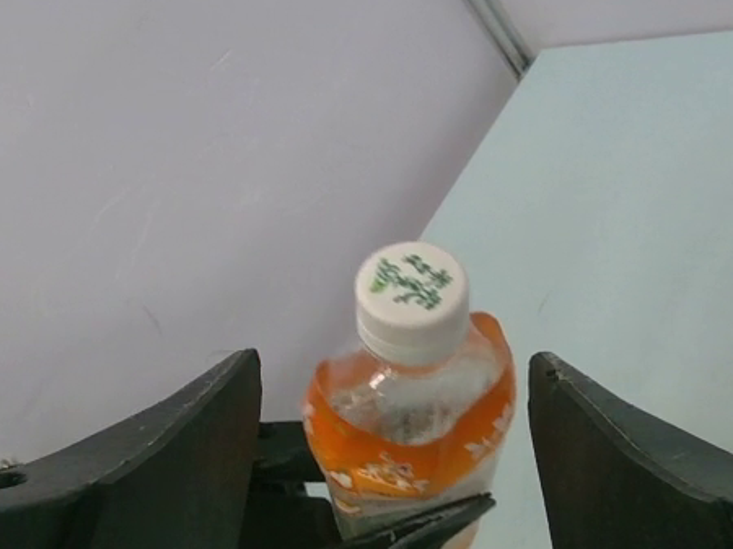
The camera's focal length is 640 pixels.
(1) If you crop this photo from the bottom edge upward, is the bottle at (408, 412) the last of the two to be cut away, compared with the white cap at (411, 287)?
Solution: no
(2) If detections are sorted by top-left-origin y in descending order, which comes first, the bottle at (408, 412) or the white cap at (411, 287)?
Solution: the bottle
